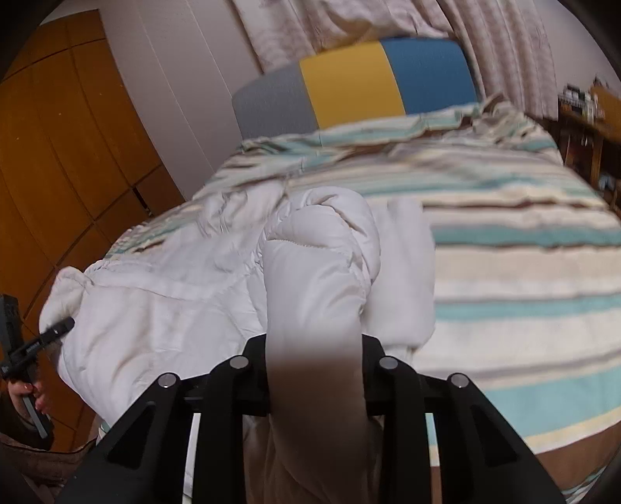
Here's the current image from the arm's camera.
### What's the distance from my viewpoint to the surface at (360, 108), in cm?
Around 86.1 cm.

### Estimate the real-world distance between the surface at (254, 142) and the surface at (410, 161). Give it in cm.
Around 81.8 cm.

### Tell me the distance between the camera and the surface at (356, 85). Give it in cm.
Around 81.7 cm.

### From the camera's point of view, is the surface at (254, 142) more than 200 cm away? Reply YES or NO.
NO.

